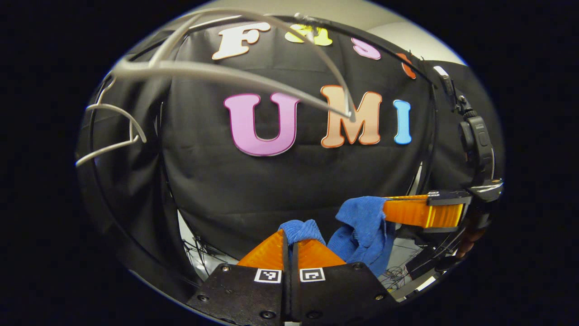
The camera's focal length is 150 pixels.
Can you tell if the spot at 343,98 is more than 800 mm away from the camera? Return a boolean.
false
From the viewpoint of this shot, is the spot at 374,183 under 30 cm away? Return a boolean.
false
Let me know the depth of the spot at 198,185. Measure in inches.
It's 21.2 in away.
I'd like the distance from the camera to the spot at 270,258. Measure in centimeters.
It's 8.1 cm away.
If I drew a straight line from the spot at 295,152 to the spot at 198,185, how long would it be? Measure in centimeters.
Close to 44.9 cm.
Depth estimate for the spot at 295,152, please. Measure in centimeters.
I'd say 55.3 cm.
